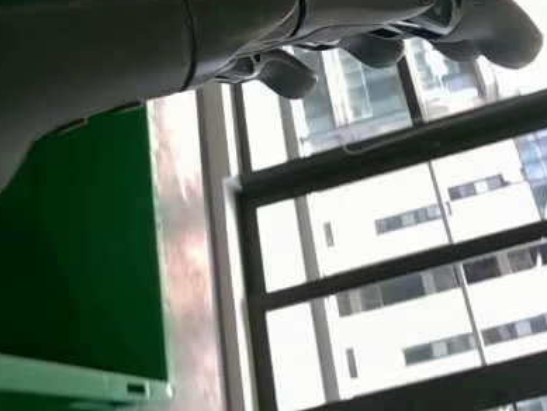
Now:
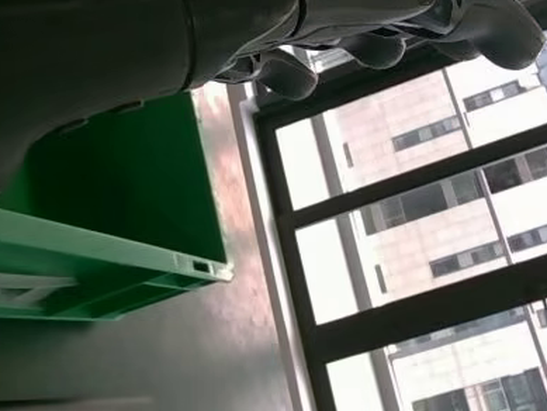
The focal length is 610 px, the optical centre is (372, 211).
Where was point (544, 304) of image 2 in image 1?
[515, 405]
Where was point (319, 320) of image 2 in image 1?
[282, 409]
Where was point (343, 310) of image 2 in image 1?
[309, 399]
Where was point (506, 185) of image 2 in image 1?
[486, 276]
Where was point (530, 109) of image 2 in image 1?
[513, 204]
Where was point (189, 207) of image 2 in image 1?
[135, 316]
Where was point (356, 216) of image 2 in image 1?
[331, 299]
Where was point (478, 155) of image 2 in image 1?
[459, 250]
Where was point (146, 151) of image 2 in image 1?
[99, 252]
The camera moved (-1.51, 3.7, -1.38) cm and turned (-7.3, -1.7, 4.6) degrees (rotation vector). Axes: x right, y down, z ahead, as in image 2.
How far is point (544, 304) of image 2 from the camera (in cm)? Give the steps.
Match in image 1: (515, 405)
Lens distortion: small
With the camera's turn undone = (515, 405) rotated by (7.3, 1.7, -4.6) degrees = (541, 311)
Disparity in y = 311 - 304 = 7 px, too small to triangulate
Depth ≈ 257.4 cm
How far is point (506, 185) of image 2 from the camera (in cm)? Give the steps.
Match in image 1: (486, 276)
Lens distortion: small
With the camera's turn undone = (486, 276) rotated by (7.3, 1.7, -4.6) degrees = (506, 188)
Disparity in y = 188 - 185 = 3 px, too small to triangulate
Depth ≈ 268.3 cm
